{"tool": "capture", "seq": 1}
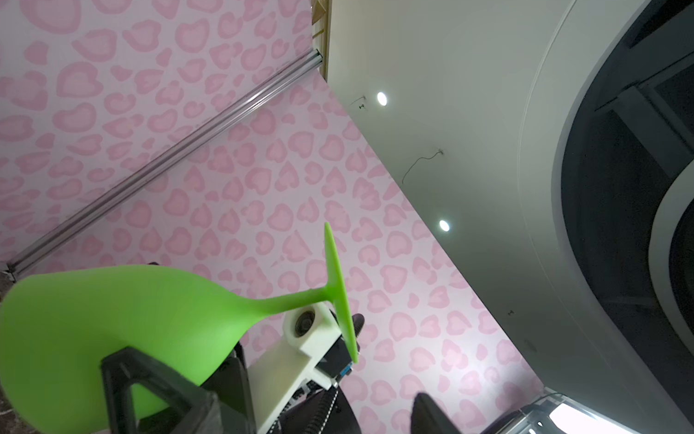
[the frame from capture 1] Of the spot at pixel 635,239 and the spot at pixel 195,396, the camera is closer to the spot at pixel 195,396.
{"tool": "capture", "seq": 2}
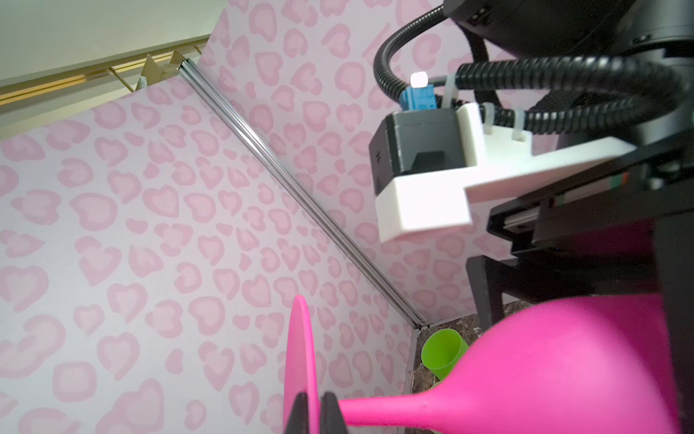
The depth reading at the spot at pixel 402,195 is 0.11 metres.
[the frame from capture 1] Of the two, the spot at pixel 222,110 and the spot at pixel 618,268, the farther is the spot at pixel 618,268.
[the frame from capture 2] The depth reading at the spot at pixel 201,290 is 0.57 metres.
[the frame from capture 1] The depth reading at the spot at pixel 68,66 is 0.47 metres.
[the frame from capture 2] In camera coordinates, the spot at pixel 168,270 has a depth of 0.54 metres.
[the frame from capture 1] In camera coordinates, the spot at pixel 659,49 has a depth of 1.64 metres.
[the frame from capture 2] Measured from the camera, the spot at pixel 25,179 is 0.45 metres away.
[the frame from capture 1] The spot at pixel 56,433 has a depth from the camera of 0.13 metres.
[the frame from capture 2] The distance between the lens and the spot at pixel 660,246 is 0.10 metres.
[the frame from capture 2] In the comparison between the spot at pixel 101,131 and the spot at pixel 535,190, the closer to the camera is the spot at pixel 535,190.
